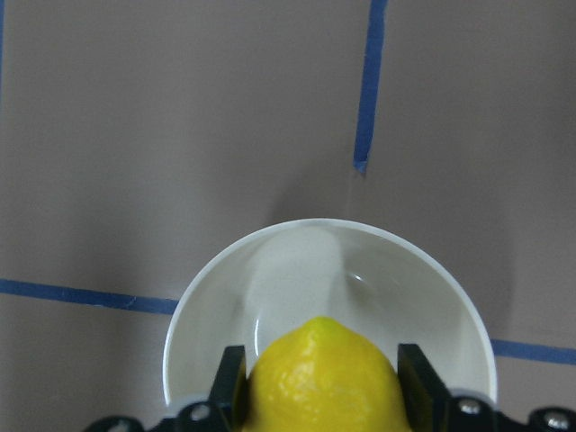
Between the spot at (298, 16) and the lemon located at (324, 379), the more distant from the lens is the spot at (298, 16).
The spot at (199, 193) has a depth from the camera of 0.26m.
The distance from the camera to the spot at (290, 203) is 0.26m.
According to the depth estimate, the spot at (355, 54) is 0.25m from the camera.
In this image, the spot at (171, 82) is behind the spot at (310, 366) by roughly 0.12m.
